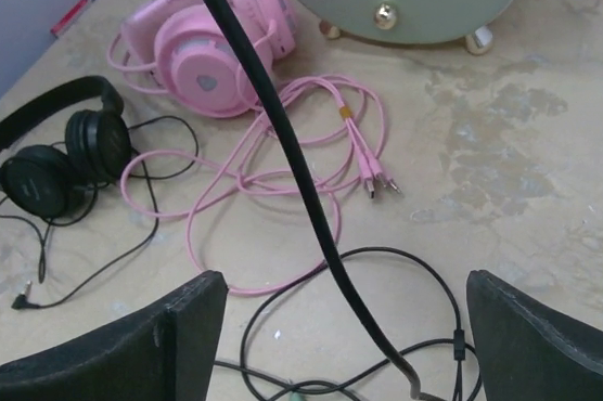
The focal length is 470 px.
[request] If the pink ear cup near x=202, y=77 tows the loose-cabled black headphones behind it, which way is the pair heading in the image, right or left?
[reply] Right
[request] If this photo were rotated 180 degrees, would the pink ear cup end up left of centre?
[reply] No
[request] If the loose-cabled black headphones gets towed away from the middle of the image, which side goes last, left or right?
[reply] Right
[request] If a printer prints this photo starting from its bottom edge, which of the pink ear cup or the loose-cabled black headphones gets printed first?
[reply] The loose-cabled black headphones
